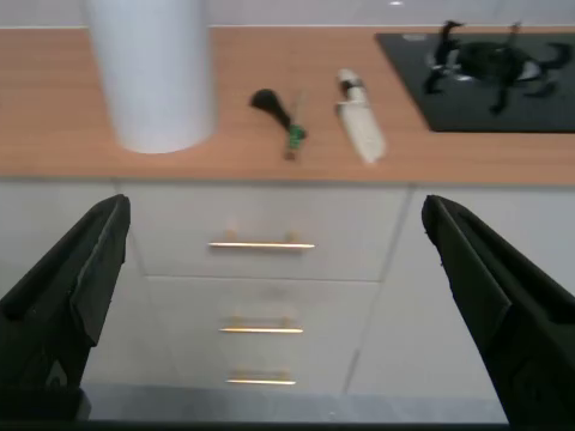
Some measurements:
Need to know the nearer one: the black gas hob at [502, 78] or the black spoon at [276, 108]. The black spoon.
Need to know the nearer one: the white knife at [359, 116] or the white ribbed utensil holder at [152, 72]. The white ribbed utensil holder.
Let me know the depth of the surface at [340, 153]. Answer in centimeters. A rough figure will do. 50 cm.
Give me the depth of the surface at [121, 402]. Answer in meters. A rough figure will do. 0.97 m.
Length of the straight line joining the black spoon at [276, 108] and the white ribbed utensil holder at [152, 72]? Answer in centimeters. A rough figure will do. 18 cm.
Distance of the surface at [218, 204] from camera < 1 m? Yes.
